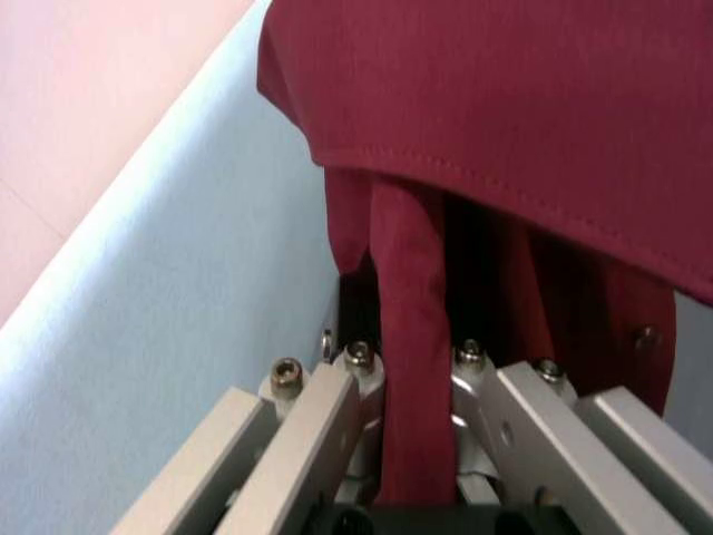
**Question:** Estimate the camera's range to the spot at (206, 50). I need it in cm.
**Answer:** 65.7

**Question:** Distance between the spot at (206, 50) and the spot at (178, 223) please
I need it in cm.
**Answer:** 30.2

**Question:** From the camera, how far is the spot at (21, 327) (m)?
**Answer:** 0.389

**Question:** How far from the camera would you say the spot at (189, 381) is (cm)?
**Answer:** 49.6

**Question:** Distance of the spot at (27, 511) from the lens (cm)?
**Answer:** 36.5

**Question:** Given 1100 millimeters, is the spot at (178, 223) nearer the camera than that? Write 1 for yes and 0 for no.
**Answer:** 1

